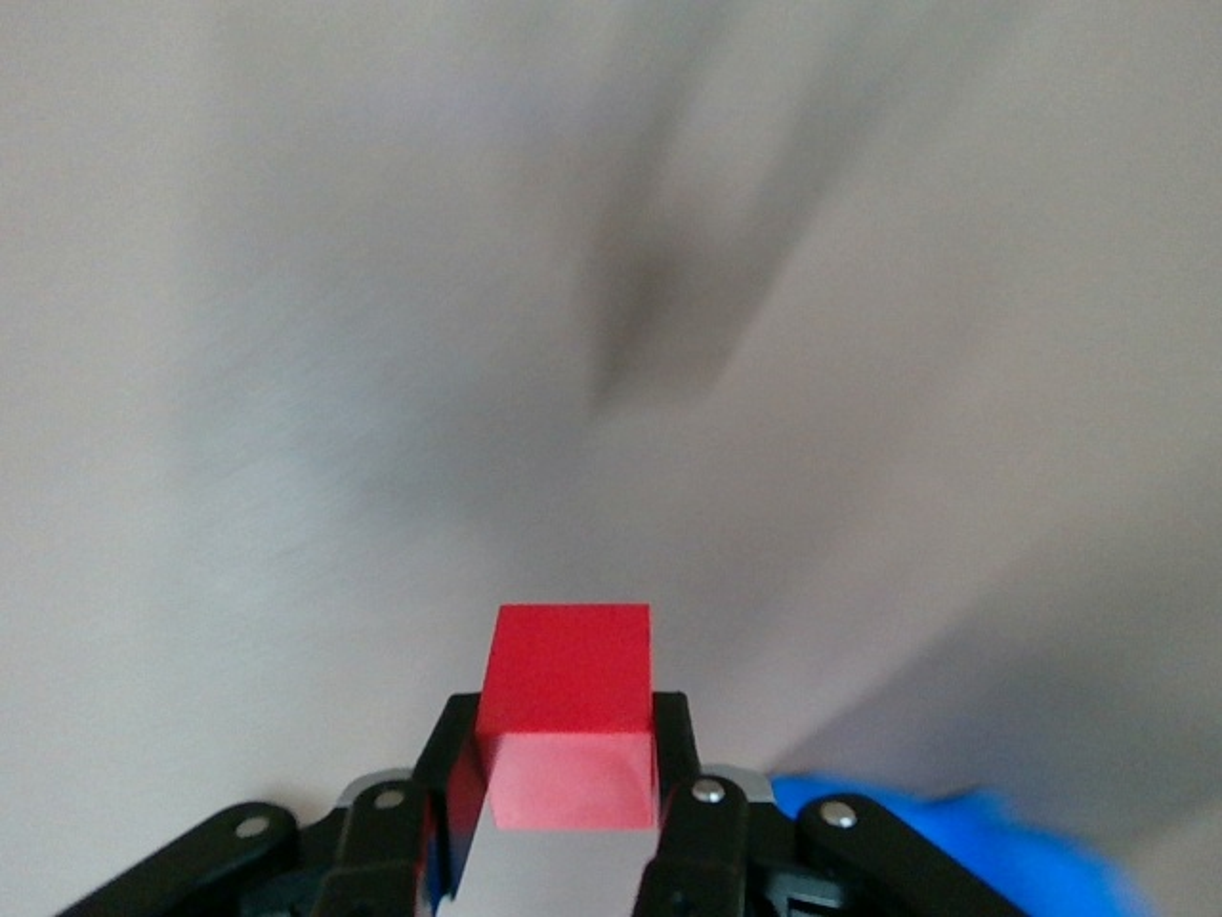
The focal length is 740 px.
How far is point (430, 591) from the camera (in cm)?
28.3
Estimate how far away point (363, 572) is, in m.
0.27
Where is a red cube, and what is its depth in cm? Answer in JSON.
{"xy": [566, 705], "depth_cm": 14.8}
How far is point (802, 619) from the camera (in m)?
0.31
